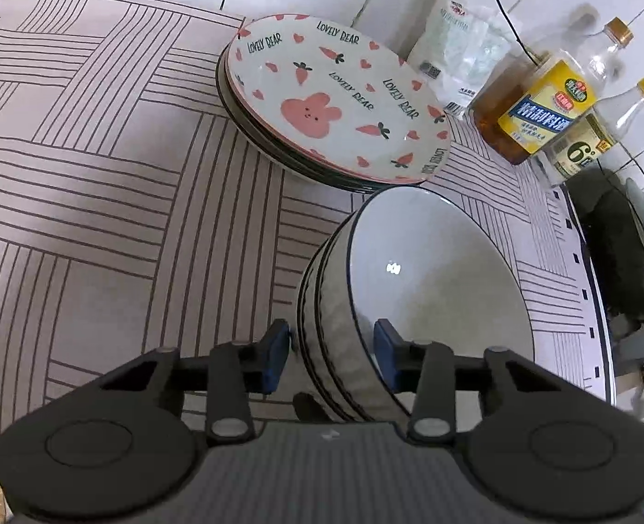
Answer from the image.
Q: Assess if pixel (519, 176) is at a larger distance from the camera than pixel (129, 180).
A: yes
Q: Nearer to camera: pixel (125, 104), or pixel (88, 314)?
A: pixel (88, 314)
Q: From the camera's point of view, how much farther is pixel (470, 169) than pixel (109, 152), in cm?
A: 15.8 centimeters
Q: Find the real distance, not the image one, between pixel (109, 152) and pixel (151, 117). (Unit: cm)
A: 4.5 centimeters
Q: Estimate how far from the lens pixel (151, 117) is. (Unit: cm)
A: 22.1 centimeters
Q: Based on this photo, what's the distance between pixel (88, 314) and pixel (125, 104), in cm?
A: 16.1 centimeters
